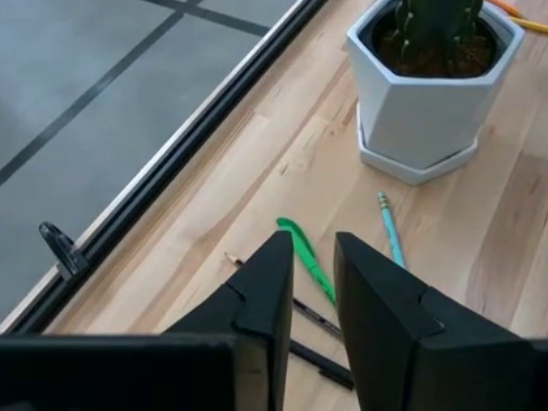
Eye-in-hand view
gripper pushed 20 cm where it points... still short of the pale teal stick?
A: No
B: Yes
B
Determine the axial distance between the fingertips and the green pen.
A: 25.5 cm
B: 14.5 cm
A
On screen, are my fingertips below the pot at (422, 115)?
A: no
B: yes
B
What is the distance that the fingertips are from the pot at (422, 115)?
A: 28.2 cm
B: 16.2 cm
A
